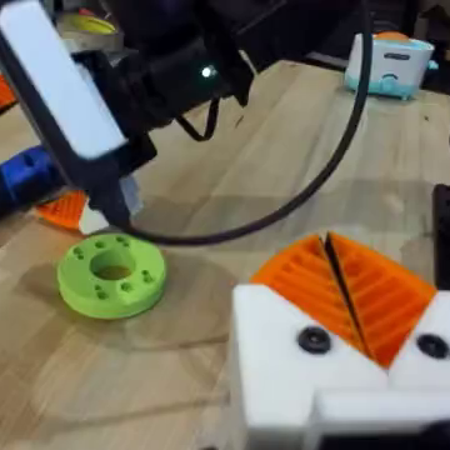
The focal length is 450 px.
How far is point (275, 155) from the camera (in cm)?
59.8
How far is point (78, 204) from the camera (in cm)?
41.9
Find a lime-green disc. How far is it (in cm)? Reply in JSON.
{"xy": [111, 268], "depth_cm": 39.5}
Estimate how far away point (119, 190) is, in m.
0.25
